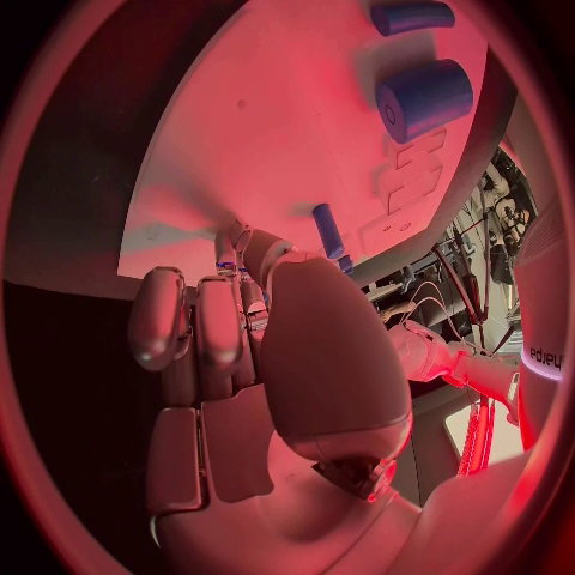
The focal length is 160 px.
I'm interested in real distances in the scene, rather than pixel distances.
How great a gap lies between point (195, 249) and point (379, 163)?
18.9 centimetres

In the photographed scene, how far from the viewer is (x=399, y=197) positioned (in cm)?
12.9

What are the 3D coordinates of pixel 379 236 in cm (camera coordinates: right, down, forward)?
(15.7, -6.6, 23.0)

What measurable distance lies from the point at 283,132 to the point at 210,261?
5.58 inches

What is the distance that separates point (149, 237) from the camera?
0.369 ft

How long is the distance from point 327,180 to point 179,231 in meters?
0.135

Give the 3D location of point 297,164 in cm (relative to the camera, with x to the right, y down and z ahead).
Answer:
(1.0, -7.1, 10.3)

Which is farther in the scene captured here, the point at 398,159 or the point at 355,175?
the point at 355,175

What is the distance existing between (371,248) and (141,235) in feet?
1.102

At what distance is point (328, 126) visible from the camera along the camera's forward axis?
8.1 cm

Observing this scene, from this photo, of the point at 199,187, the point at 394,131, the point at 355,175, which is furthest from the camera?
the point at 355,175

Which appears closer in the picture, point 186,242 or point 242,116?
point 242,116

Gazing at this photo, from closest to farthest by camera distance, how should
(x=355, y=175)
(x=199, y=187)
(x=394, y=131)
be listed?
(x=394, y=131), (x=199, y=187), (x=355, y=175)

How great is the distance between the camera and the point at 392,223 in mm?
198

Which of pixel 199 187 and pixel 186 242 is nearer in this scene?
pixel 199 187

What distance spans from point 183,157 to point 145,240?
0.082 meters

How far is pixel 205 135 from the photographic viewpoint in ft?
0.223

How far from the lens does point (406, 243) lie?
0.336 m

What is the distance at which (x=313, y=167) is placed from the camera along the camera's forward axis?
10.8 cm

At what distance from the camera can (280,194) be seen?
125 millimetres

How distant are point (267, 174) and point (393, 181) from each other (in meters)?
0.112

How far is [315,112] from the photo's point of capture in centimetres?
7.2

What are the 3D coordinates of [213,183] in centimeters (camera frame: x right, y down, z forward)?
(-4.8, -5.8, 9.7)
